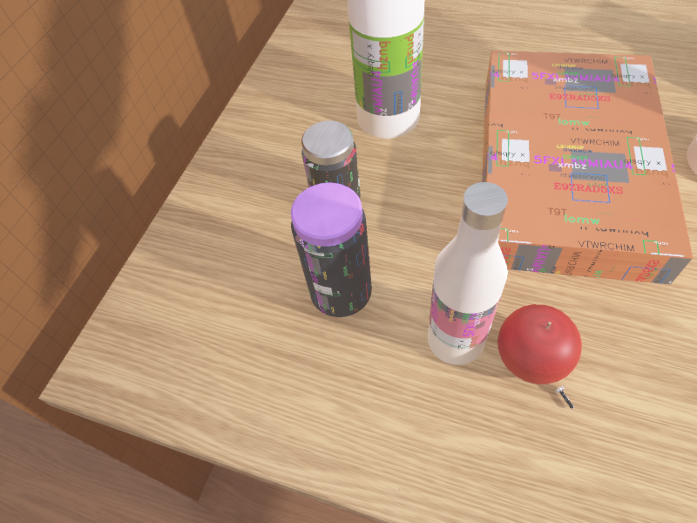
[INFO] more distant: the box near 583,166 or the bottle near 469,278: The box.
[INFO] camera-to-jar near 333,247 distance: 0.478 metres.
[INFO] depth difference (the spot at pixel 294,246 farther than the spot at pixel 315,254): 0.165 metres.
[INFO] lens-to-spot at pixel 399,223 distance: 0.654 metres.
